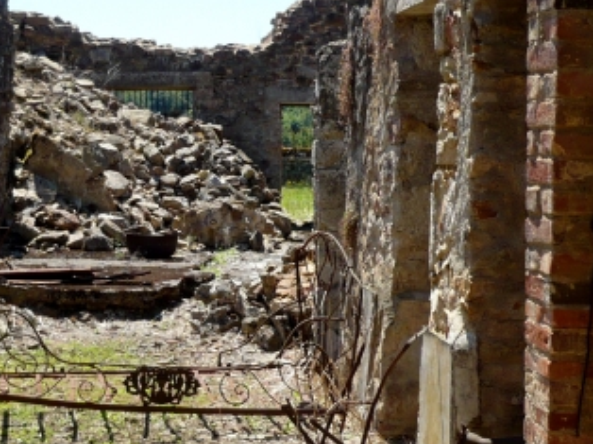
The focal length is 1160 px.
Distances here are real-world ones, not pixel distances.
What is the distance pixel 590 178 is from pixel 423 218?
104 inches

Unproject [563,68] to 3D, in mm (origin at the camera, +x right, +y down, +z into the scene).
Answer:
(896, -518, 4029)

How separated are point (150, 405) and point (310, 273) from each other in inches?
159

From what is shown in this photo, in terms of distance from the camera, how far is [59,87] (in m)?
19.7

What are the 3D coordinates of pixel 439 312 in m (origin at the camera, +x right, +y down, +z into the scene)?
(0.69, 0.44, 5.78)

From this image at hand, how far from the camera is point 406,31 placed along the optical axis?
22.2 ft

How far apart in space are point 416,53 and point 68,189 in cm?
1082

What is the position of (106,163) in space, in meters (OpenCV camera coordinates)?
(-2.84, -0.88, 17.15)

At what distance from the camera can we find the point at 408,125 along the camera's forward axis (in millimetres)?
6636

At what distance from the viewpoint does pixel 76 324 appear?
10.8m

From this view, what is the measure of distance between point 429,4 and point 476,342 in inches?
78.9

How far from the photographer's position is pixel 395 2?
6836 mm

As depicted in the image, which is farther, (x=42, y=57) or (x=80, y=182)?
(x=42, y=57)

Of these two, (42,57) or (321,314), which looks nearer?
(321,314)

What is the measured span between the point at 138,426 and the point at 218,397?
0.97 meters

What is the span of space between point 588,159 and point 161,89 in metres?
20.2

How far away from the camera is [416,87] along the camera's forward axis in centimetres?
663

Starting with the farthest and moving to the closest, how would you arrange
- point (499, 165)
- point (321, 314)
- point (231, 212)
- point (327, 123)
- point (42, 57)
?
point (42, 57) → point (231, 212) → point (327, 123) → point (321, 314) → point (499, 165)

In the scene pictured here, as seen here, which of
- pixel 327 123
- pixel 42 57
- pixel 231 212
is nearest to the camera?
pixel 327 123

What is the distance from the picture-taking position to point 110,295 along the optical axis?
11.3 m

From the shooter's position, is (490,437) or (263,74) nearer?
(490,437)

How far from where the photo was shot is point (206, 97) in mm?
23587

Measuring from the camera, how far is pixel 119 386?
330 inches
